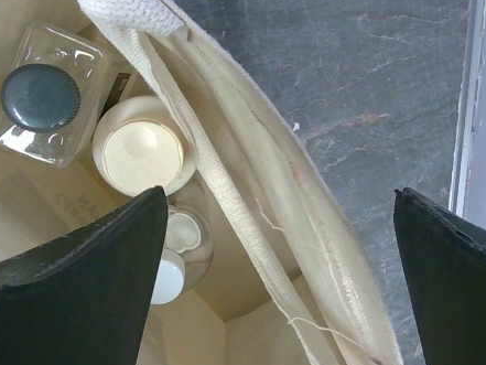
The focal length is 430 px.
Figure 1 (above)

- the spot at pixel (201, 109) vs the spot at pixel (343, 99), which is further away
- The spot at pixel (343, 99)
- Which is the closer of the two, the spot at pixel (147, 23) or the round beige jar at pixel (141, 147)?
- The spot at pixel (147, 23)
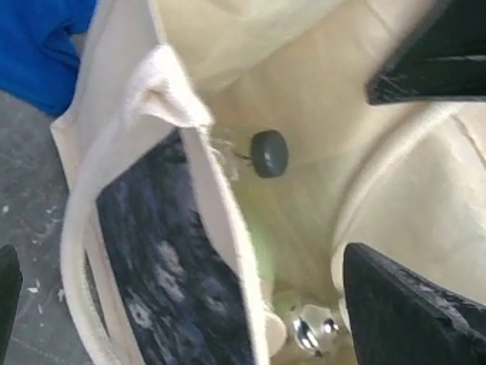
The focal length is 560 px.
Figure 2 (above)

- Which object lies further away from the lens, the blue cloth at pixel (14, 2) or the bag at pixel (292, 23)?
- The blue cloth
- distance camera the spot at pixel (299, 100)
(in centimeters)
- 40.6 centimetres
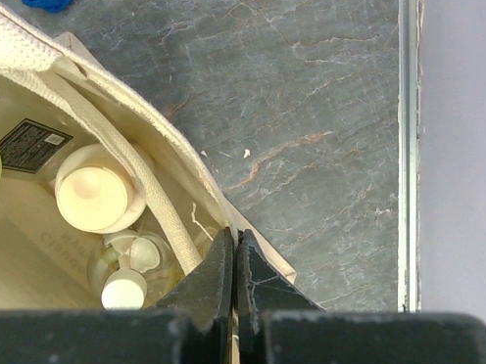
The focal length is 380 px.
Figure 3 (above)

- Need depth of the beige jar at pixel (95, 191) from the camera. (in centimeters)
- 25.8 centimetres
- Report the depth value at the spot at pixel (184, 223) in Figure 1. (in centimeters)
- 31.1 centimetres
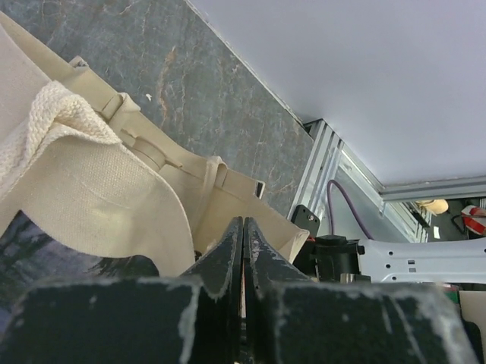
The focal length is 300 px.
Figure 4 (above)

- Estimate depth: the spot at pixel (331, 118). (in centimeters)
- 66.3 centimetres
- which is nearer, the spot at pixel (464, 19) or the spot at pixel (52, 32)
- The spot at pixel (52, 32)
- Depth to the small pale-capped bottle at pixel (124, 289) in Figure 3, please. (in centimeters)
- 26.5 centimetres
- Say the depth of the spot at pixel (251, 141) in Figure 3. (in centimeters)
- 43.0 centimetres
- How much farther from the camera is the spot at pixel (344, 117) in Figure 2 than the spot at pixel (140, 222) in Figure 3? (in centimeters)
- 7.7 centimetres
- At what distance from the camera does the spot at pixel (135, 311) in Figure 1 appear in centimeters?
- 12.4 centimetres
